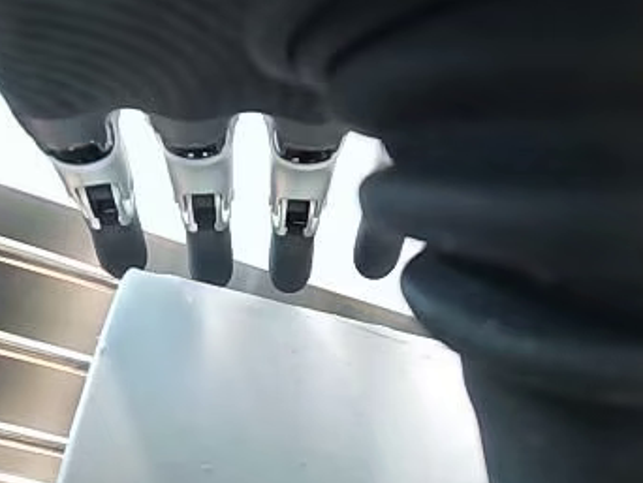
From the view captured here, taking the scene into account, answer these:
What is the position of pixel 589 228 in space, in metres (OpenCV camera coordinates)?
(0.024, -0.001, 0.053)

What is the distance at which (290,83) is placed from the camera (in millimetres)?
84

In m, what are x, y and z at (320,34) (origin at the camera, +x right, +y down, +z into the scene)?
(0.000, -0.022, 0.063)

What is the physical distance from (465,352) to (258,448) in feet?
0.202

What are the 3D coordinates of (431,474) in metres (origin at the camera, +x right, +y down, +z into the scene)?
(0.023, 0.049, 0.116)

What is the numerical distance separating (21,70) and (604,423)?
0.282 feet

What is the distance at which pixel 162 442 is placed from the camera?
0.103 metres

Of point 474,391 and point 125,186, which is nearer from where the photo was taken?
point 474,391

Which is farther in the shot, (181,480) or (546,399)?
(181,480)

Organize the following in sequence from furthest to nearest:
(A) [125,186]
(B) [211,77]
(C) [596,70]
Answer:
(A) [125,186]
(B) [211,77]
(C) [596,70]

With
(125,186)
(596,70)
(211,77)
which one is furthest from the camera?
(125,186)

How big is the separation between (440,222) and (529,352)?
16mm

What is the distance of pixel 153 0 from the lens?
0.231 ft

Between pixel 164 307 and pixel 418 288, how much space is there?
70 millimetres

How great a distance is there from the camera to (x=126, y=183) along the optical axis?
134 millimetres

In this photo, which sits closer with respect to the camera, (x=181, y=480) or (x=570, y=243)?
(x=570, y=243)

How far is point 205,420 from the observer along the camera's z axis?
0.356 feet

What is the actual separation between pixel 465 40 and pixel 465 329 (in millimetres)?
28

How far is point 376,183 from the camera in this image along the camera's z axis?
67mm

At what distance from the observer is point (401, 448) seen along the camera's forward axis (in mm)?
117

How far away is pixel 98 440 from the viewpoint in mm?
100

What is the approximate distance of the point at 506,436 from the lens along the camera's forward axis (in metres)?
0.063
